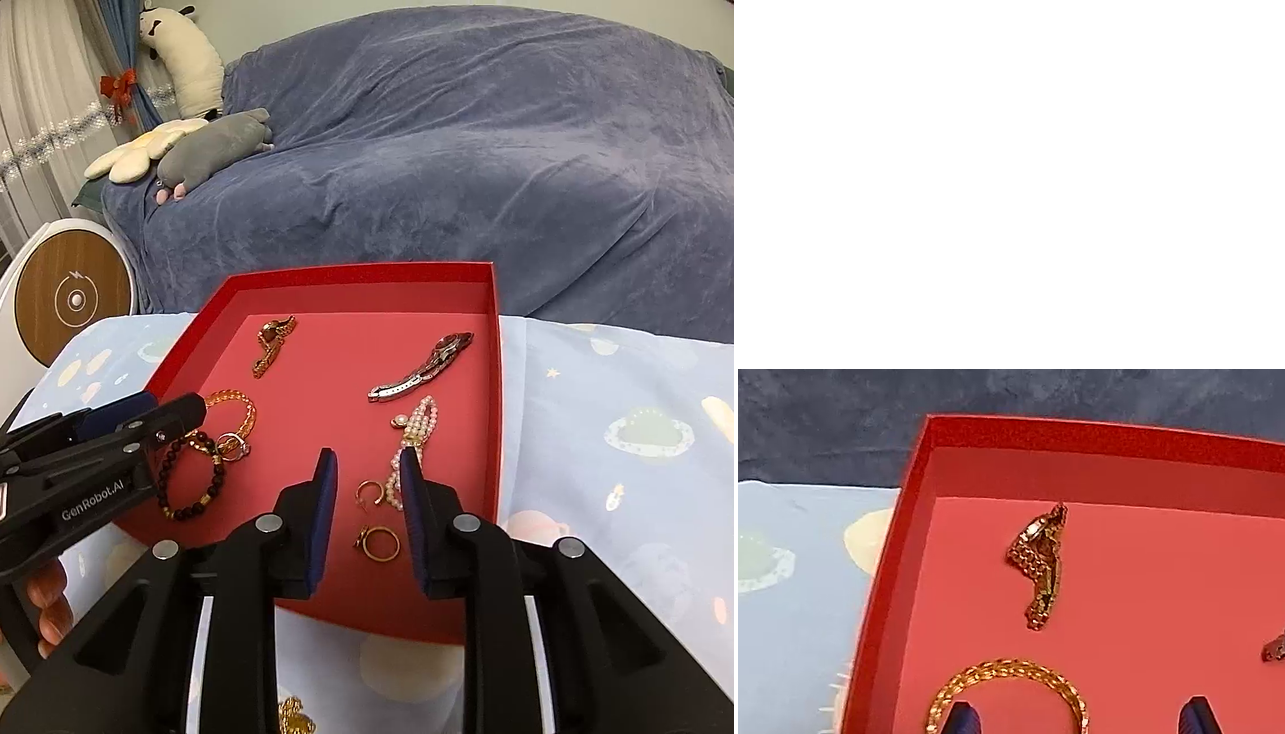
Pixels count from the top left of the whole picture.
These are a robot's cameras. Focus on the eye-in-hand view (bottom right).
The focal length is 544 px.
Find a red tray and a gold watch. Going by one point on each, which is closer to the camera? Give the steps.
Red tray: at (905, 538), depth ≈ 20.8 cm
Gold watch: at (1038, 555), depth ≈ 23.9 cm
Compare the depths: 20.8 < 23.9
Closer: red tray
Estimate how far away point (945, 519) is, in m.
0.26
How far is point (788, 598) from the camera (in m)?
0.22
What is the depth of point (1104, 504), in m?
0.28
